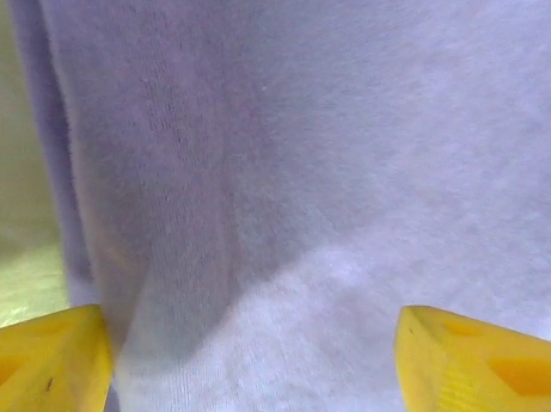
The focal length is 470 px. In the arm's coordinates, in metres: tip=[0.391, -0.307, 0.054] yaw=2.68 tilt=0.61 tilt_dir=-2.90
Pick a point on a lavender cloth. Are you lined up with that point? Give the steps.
Lavender cloth: pixel (332, 90)
Where the gripper would land if it went straight down: (228, 277)
Offset right in the picture ≈ 0.027 m
Offset up in the picture ≈ 0.042 m
Picture right, in the arm's axes = (cos(yaw), sin(yaw)) = (cos(2.68), sin(2.68)) = (-0.895, 0.445)
Picture up, in the arm's axes = (-sin(yaw), cos(yaw)) = (-0.445, -0.895)
Move = offset right × picture right + offset up × picture up = 0.027 × (-0.895, 0.445) + 0.042 × (-0.445, -0.895) = (-0.043, -0.026) m
Goal = tip + move = (0.391, -0.307) + (-0.043, -0.026) = (0.348, -0.333) m
Length of the move = √((-0.043)² + (-0.026)²) = 0.050 m
Lined up (within 0.02 m)? 0.050 ≥ 0.02, so no
